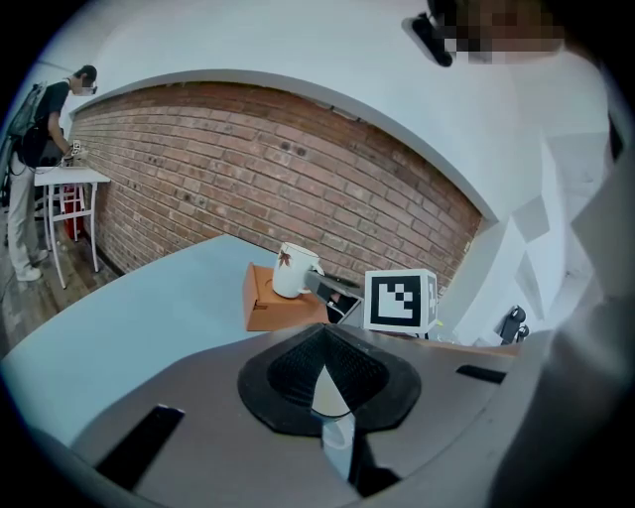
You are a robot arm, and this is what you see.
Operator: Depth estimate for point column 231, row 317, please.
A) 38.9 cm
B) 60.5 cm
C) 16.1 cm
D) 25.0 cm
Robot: D
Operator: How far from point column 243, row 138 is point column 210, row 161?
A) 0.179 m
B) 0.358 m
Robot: A
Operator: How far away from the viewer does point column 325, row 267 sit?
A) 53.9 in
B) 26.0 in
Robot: B
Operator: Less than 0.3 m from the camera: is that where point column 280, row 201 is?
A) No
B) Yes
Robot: A
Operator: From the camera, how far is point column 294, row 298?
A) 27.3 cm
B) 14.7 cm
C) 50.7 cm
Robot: A
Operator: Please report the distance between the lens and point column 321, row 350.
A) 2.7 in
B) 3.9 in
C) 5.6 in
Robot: B
